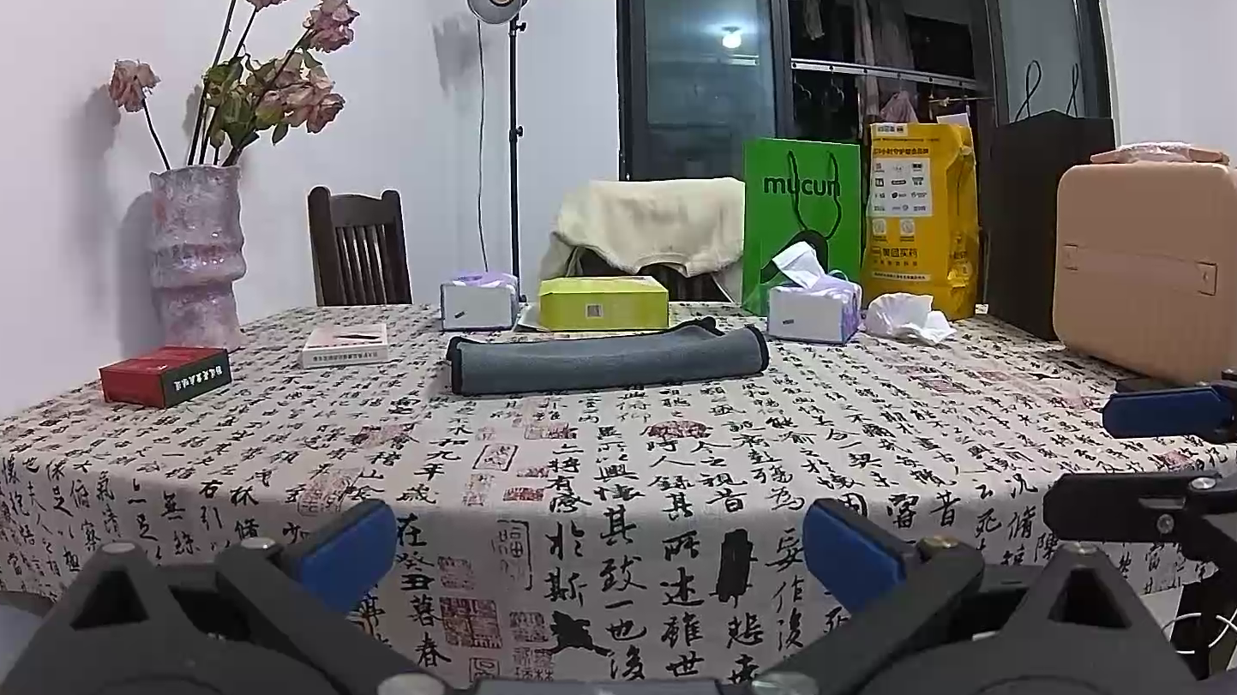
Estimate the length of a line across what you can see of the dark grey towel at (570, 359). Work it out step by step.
Actual span ≈ 28.9 cm
Opposite edges: (451, 369), (766, 344)
Span in pixels = √((766 - 451)² + (369 - 344)²) = 316 px
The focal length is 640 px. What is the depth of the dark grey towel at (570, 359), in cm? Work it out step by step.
Distance from the camera = focal length · actual span / span in pixels = 640 · 28.9 / 316 = 58.5 cm
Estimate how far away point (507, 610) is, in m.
0.336
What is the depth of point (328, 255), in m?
1.210
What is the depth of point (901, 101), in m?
2.817
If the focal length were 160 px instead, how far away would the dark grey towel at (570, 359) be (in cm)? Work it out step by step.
Distance from the camera = focal length · actual span / span in pixels = 160 · 28.9 / 316 = 14.6 cm
